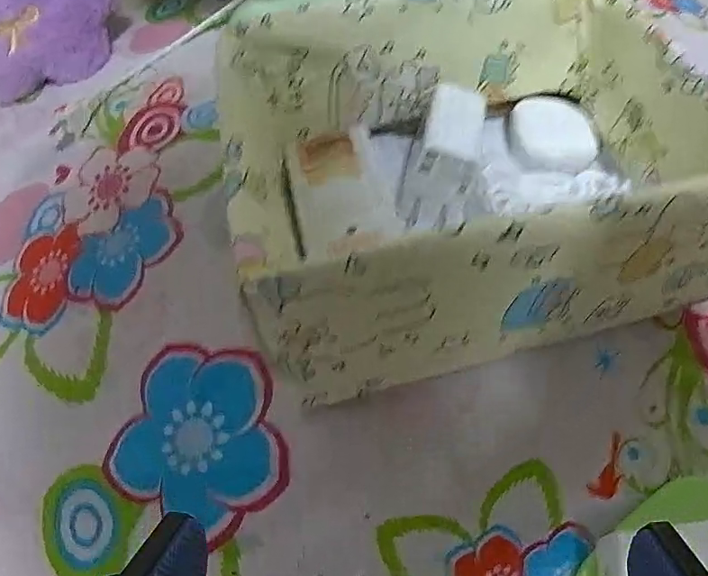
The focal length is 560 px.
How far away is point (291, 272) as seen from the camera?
5.81 inches

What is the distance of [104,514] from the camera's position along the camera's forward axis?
0.211 metres

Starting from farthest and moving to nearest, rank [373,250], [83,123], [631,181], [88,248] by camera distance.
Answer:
[83,123], [88,248], [631,181], [373,250]

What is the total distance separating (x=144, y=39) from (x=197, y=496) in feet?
1.257

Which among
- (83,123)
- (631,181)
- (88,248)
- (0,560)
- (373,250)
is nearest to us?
(373,250)

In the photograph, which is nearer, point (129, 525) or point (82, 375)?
point (129, 525)

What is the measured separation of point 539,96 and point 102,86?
32.2 cm

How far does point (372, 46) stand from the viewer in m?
0.247

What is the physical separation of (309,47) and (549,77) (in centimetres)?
13.4

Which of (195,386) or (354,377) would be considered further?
(195,386)

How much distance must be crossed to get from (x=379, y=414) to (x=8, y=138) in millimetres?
373

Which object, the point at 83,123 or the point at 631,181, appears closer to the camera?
the point at 631,181

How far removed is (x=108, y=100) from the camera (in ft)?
1.228

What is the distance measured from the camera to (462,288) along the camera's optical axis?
16.7 centimetres

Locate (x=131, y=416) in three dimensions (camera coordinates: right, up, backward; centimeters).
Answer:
(-10.4, -5.6, -23.5)

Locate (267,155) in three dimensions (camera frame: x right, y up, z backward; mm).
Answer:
(-36, 55, -224)

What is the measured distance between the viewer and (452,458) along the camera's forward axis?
212 mm

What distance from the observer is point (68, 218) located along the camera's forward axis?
0.311 meters

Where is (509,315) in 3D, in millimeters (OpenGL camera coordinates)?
(55, -9, -189)

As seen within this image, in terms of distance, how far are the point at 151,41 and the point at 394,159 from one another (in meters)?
0.271

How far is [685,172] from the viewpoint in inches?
8.26

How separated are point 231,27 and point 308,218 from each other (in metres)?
0.097

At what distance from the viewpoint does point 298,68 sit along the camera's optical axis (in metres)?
0.252
